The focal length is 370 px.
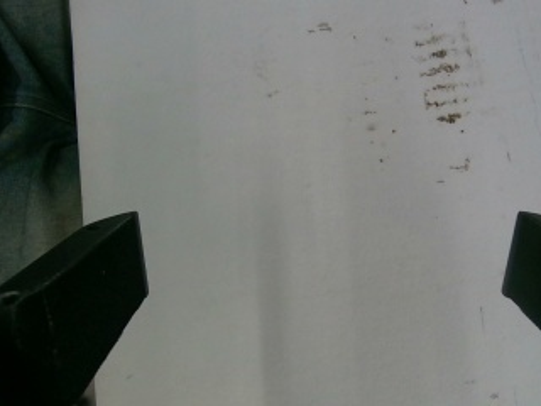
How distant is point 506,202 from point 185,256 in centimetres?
20.6

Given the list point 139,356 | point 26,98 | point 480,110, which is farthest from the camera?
point 26,98

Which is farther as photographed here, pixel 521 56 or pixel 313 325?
pixel 521 56

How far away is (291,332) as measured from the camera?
0.217m

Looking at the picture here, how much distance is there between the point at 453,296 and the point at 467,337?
26mm

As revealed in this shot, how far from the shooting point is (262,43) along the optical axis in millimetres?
237

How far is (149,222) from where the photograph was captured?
0.222m

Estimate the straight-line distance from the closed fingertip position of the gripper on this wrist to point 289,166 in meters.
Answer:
0.120

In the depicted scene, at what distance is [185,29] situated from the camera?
0.777 feet

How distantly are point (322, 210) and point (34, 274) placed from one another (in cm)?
17.5

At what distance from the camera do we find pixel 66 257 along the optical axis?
7.2 cm

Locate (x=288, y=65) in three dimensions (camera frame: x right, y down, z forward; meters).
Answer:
(0.012, -0.089, 0.236)

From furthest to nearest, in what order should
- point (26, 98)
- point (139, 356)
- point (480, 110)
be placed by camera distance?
point (26, 98) > point (480, 110) > point (139, 356)

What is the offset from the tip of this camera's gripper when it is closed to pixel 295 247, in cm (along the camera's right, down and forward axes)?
(0.0, 2.1, 11.1)

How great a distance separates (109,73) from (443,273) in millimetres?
242

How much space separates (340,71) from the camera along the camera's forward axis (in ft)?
0.775

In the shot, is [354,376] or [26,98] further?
[26,98]

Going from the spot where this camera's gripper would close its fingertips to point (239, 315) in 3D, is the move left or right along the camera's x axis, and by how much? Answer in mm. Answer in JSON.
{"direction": "left", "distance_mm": 33}

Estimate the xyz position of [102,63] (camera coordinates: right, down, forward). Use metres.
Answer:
(-0.104, -0.087, 0.232)

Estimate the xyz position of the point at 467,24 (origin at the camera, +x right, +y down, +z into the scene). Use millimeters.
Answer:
(135, -122, 242)

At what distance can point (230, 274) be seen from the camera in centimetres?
22.0

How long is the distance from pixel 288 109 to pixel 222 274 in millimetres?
110

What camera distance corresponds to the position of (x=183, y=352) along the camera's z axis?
21.4 cm

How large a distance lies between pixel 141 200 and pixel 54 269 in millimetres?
161

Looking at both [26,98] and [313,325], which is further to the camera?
[26,98]

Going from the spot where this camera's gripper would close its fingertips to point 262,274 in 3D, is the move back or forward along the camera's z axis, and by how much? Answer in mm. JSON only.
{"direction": "forward", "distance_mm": 109}

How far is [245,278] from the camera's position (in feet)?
0.722
